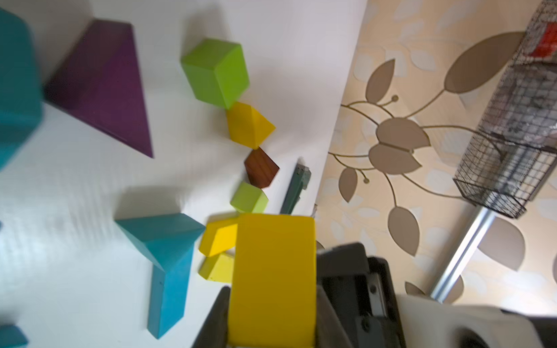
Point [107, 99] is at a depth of 89 mm.
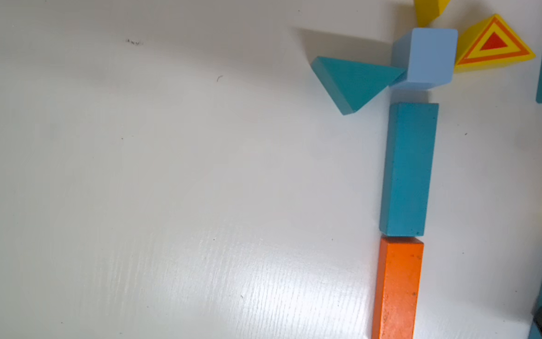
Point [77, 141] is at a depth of 229 mm.
